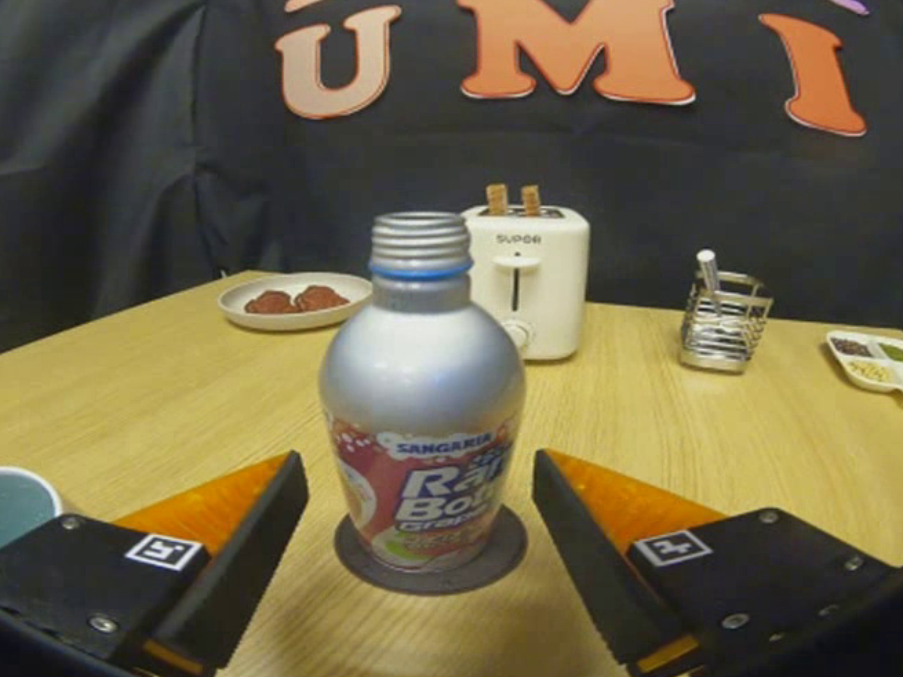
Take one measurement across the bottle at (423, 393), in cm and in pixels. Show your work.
Physical size ≈ 6.5 cm
Opposite edges: (320, 393), (524, 393)
Size in the image = 524 - 320 = 204 px
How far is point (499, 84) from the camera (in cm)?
65.0
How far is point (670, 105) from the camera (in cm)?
54.1
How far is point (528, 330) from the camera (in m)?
0.437
